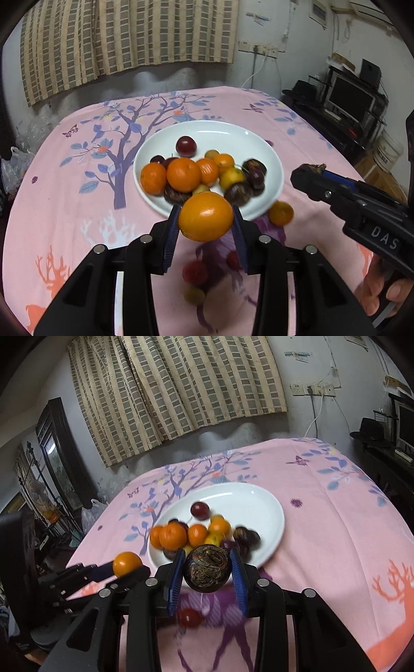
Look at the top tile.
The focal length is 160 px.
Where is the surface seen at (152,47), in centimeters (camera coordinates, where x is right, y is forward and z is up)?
(-28.0, 63.2, 65.2)

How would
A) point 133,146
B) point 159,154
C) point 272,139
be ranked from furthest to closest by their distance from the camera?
point 272,139
point 133,146
point 159,154

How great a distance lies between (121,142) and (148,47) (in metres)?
0.70

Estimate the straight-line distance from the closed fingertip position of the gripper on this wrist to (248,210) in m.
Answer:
0.11

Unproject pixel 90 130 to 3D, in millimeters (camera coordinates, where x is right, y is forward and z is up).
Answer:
(-329, 364, 115)

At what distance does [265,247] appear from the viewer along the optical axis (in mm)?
70

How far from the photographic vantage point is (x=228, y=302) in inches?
5.38

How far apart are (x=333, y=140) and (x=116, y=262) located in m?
1.08

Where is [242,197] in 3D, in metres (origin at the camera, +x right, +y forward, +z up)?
(0.049, 0.202, -0.035)

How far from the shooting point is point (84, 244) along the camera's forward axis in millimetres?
166

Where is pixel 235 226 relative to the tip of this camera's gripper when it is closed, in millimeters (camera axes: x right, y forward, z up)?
(21, -30, -3)

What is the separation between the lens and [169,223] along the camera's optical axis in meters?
0.10

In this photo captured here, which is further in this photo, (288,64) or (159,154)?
(288,64)

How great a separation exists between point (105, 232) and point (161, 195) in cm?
10.6

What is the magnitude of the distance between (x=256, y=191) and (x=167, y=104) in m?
0.39

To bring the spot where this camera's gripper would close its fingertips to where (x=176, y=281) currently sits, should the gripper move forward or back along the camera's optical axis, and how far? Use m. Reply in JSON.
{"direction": "forward", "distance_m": 0.023}

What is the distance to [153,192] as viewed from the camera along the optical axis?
0.21 meters

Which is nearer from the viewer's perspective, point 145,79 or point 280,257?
point 280,257

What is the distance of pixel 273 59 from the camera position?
91.3 cm

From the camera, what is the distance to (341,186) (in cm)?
8.0

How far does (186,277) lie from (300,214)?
19.9cm

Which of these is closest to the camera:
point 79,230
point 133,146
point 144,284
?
point 144,284

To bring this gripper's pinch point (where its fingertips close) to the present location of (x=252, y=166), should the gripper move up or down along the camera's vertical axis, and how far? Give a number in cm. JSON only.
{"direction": "up", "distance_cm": 4.1}

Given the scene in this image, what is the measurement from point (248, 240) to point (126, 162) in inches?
11.13

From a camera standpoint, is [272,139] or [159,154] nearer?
[159,154]

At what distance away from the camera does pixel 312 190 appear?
0.10 meters

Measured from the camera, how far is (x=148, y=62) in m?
0.71
